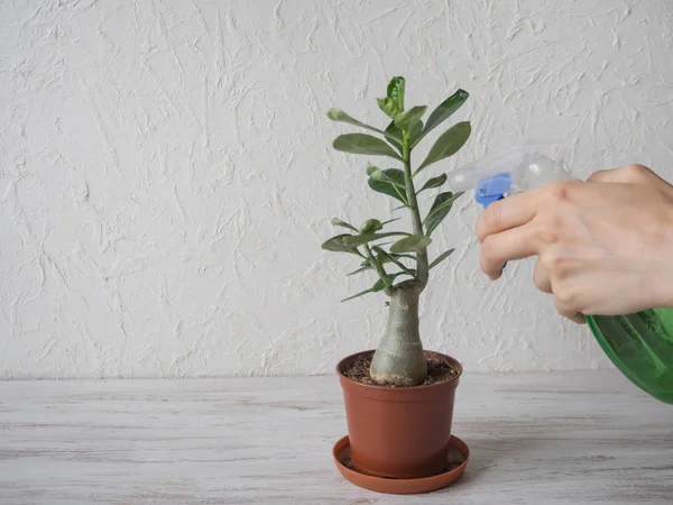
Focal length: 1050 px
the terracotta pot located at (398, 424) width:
9.3 centimeters
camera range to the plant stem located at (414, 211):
74.8 centimeters
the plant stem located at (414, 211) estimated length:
11.3 centimeters
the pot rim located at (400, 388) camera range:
73.1 centimeters
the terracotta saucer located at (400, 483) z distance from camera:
74.1 centimeters
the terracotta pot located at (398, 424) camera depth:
74.0 centimeters
